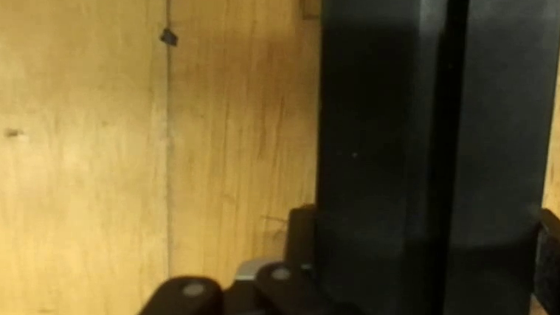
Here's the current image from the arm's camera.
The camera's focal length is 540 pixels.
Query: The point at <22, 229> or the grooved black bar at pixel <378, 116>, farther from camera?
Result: The point at <22, 229>.
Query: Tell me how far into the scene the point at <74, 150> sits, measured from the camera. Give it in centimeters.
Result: 16.8 cm.
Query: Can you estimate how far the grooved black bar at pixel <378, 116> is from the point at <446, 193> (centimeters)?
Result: 3.1 cm.
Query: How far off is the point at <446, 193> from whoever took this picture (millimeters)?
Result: 149 mm.
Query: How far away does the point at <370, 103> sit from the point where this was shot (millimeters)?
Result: 139 mm.
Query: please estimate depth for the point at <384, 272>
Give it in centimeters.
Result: 14.7 cm.
